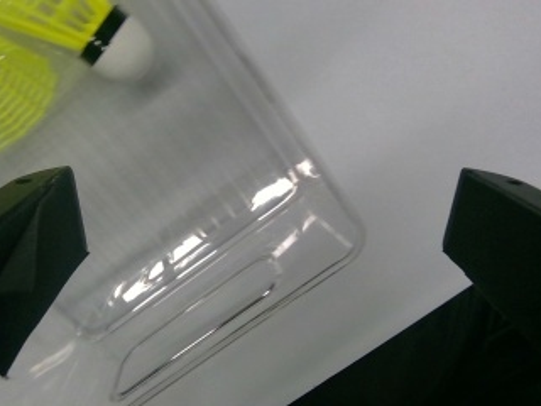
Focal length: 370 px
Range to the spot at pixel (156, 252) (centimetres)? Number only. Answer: 19.6
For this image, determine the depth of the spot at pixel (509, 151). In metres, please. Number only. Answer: 0.218
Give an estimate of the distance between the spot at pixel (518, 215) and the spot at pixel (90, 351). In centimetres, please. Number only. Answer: 21.9
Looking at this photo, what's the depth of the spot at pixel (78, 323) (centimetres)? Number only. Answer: 20.0
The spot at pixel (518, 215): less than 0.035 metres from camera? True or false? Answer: false
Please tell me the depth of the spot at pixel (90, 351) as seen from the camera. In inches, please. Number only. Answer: 8.1
